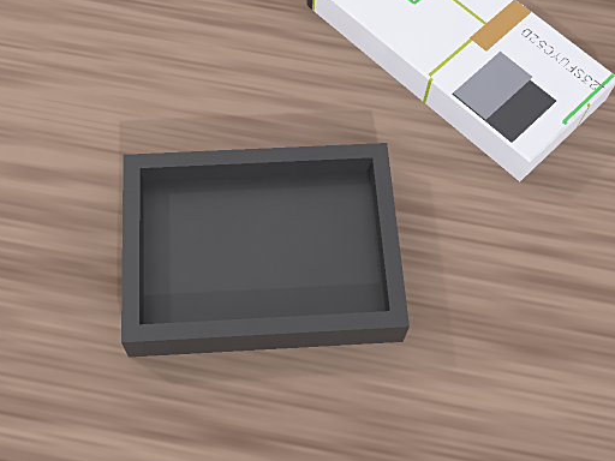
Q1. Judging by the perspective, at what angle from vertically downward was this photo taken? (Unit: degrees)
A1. 26

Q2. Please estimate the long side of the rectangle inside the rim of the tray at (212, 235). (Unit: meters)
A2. 0.075

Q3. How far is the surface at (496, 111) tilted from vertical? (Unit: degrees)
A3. 90

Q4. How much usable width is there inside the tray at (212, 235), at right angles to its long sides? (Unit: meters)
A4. 0.053

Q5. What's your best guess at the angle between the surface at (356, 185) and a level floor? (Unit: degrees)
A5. 0

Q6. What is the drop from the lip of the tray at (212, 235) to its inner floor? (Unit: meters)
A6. 0.009

